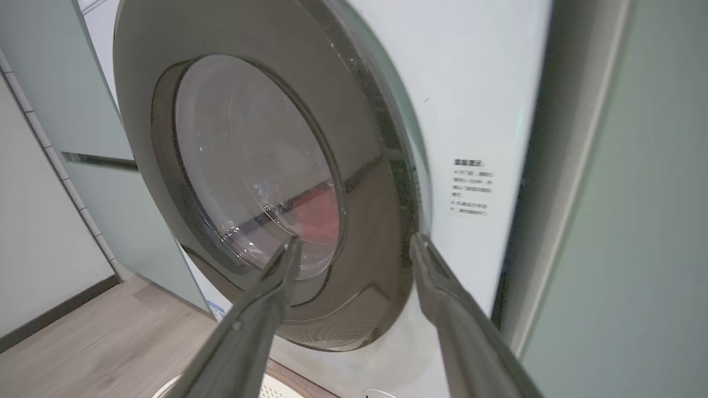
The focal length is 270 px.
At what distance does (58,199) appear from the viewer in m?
0.818

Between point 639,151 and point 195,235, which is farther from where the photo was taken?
point 195,235

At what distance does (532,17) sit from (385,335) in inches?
14.03

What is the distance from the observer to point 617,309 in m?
0.209

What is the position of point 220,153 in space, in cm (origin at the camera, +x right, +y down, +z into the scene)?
(-19.4, -7.0, 39.3)

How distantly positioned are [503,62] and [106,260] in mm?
1323

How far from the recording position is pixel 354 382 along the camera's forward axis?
459 millimetres

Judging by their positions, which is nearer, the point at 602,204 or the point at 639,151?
the point at 639,151

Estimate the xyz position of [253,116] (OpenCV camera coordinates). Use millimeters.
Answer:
(-120, -101, 323)

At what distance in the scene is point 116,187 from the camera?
620 millimetres

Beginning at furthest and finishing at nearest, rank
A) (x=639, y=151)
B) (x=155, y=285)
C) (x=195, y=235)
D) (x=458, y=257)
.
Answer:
(x=155, y=285) > (x=195, y=235) > (x=458, y=257) > (x=639, y=151)

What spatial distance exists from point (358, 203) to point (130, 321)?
98.3 centimetres

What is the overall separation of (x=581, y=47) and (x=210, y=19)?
0.295 meters

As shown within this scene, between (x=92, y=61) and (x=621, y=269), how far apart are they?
2.409ft

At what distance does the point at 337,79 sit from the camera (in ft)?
0.668

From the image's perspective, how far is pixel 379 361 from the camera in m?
0.390

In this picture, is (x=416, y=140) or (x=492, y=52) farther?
(x=416, y=140)

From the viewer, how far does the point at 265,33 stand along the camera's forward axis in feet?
0.722

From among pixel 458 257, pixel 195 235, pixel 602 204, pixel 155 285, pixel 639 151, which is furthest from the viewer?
pixel 155 285

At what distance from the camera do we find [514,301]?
0.270 m

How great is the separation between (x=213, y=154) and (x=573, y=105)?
0.421 metres

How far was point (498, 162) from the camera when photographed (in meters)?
0.197

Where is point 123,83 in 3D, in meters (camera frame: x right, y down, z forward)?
(-0.313, -0.161, 0.353)
